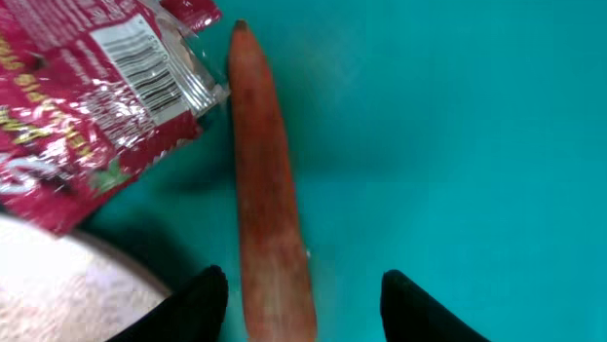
What distance is the red wrapper seen at 91,93 from the camera at? Roughly 9.5 cm
which one is more distant the point at 186,86 or the point at 201,287 The point at 186,86
Which is the far one, the point at 77,157 or the point at 440,40? The point at 440,40
what depth is the point at 60,18 at Roughly 9.5 cm
Is the point at 363,251 less than 19 cm away from where the picture was taken? (Y/N) Y
How far apart, point to point, are the red wrapper seen at 91,93 and the point at 201,287? Roughly 6.8 cm
